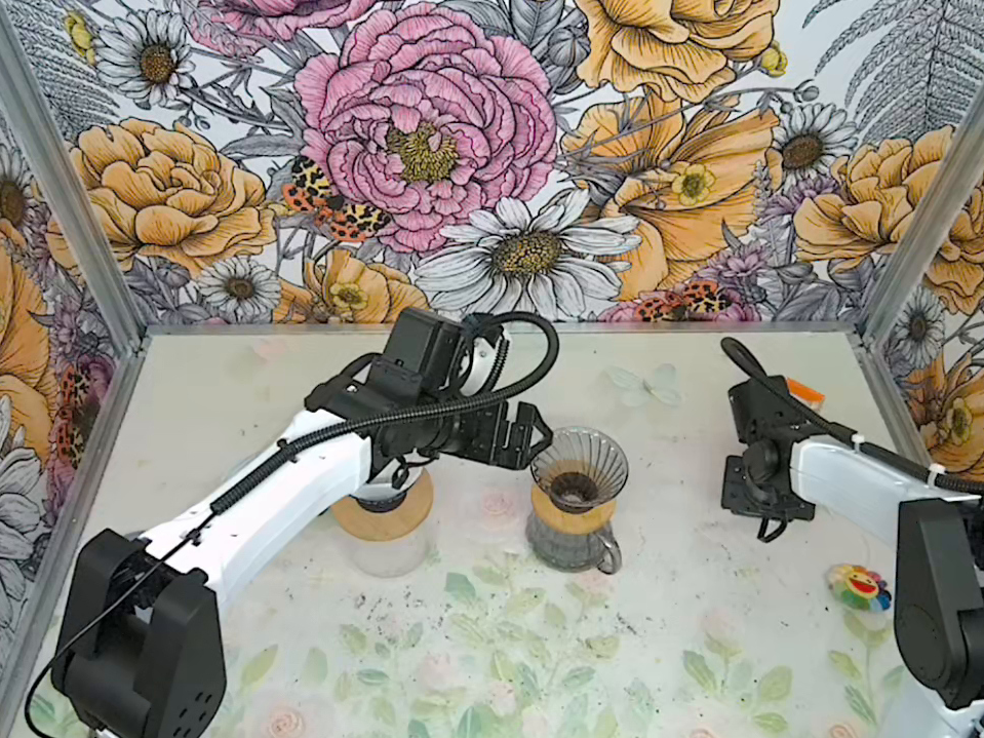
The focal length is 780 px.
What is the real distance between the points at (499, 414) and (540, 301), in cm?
52.6
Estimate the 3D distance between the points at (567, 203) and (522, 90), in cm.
18.4
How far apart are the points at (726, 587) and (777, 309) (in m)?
0.517
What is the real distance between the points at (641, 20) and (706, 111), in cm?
15.4
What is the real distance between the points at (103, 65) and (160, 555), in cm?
73.0
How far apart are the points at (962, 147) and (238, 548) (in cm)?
103.4
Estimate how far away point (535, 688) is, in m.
0.878
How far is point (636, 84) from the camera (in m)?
0.977
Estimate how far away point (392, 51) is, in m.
0.945
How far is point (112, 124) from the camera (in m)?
1.010
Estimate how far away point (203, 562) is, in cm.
48.4
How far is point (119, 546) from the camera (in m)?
0.482
